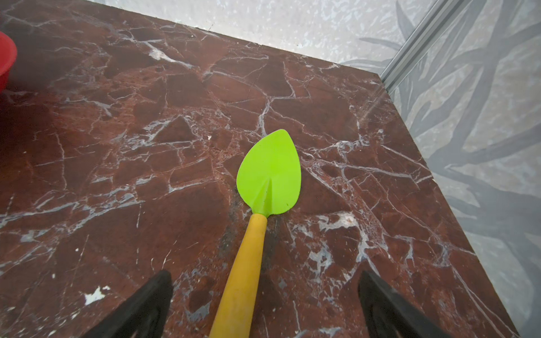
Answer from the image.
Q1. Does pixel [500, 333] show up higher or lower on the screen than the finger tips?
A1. lower

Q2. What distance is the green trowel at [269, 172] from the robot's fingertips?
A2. 13.3 cm

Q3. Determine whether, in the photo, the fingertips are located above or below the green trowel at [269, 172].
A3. below

